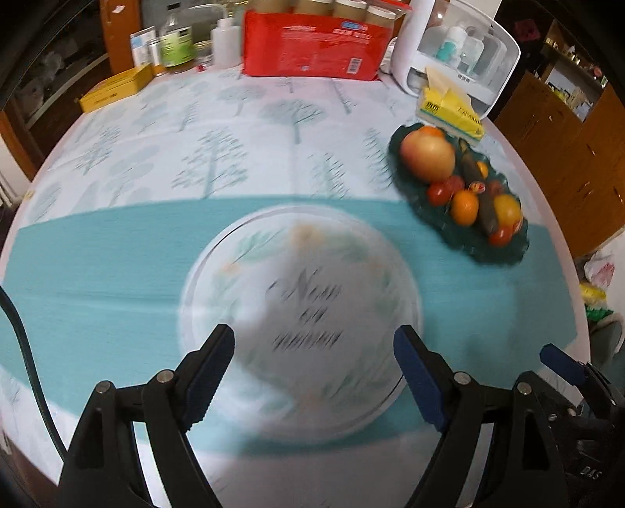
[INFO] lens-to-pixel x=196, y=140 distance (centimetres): 25
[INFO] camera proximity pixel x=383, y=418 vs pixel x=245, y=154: pixel x=383, y=418
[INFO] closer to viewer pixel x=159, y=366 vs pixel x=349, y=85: pixel x=159, y=366
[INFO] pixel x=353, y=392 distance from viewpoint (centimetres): 16
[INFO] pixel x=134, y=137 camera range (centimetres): 25
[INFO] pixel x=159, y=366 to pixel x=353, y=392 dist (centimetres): 15
